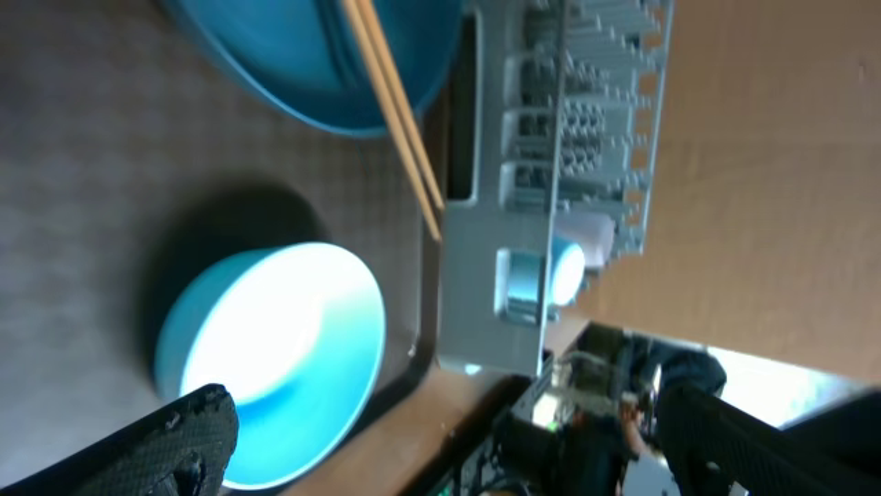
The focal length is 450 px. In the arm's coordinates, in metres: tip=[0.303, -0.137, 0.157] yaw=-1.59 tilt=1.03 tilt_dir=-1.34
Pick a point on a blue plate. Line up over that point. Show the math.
Blue plate: pixel (280, 42)
Going straight down, the gripper lands at: (93, 277)
Offset right in the picture ~ 0.096 m
Offset up in the picture ~ 0.104 m
Picture right, in the arm's axes = (cos(yaw), sin(yaw)) = (cos(-1.59), sin(-1.59)) = (-0.019, -1.000)
Picture up, in the arm's axes = (-sin(yaw), cos(yaw)) = (1.000, -0.019)
Move = offset right * picture right + offset up * picture up = 0.096 * (-0.019, -1.000) + 0.104 * (1.000, -0.019) = (0.102, -0.098) m
Goal = tip + move = (0.303, -0.137) + (0.102, -0.098) = (0.405, -0.235) m
Length of the move = sqrt(0.102**2 + (-0.098)**2) = 0.141 m
Already lined up (within 0.02 m)? 0.141 >= 0.02, so no
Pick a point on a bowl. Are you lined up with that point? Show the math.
Bowl: pixel (273, 331)
Going straight down, the gripper lands at: (93, 277)
Offset right in the picture ~ 0.078 m
Offset up in the picture ~ -0.052 m
Picture right, in the arm's axes = (cos(yaw), sin(yaw)) = (cos(-1.59), sin(-1.59)) = (-0.019, -1.000)
Picture up, in the arm's axes = (-sin(yaw), cos(yaw)) = (1.000, -0.019)
Move = offset right * picture right + offset up * picture up = 0.078 * (-0.019, -1.000) + (-0.052) * (1.000, -0.019) = (-0.053, -0.077) m
Goal = tip + move = (0.303, -0.137) + (-0.053, -0.077) = (0.250, -0.214) m
Length of the move = sqrt((-0.053)**2 + (-0.077)**2) = 0.093 m
Lined up (within 0.02 m)? 0.093 >= 0.02, so no
